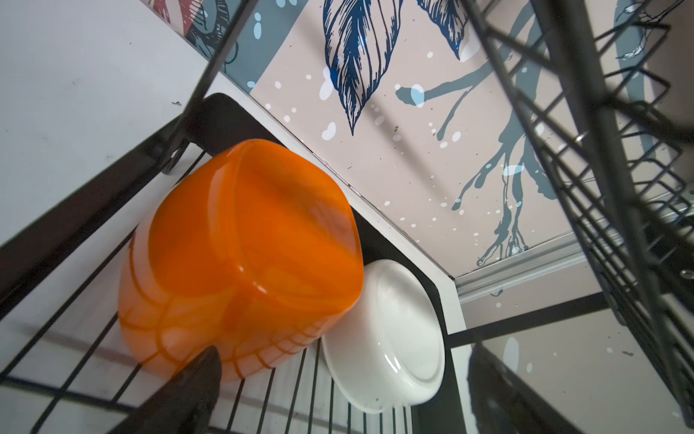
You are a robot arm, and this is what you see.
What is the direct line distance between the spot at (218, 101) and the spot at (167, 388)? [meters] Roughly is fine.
About 0.15 m.
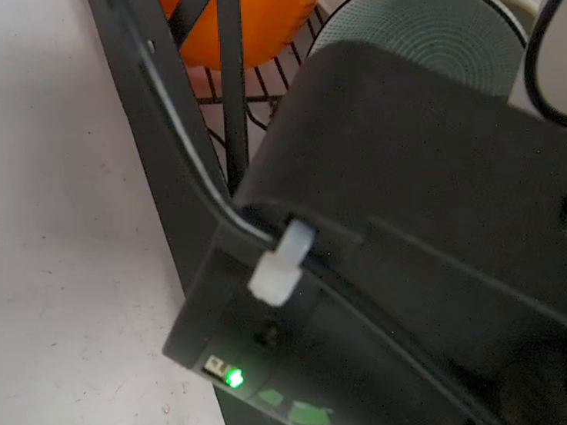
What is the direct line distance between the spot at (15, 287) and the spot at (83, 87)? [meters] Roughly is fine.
About 0.11 m.
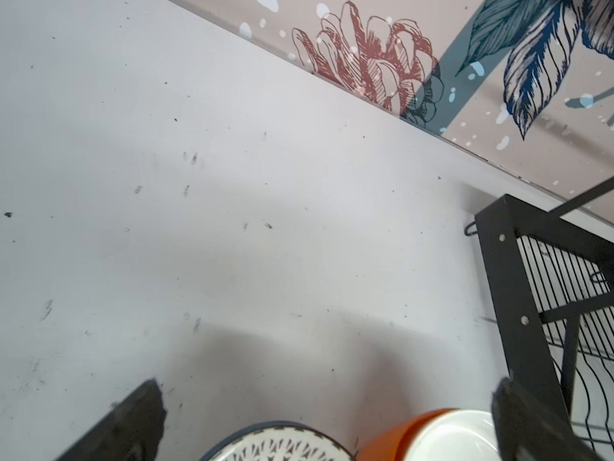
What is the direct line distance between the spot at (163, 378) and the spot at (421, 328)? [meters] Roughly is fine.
About 0.25 m.
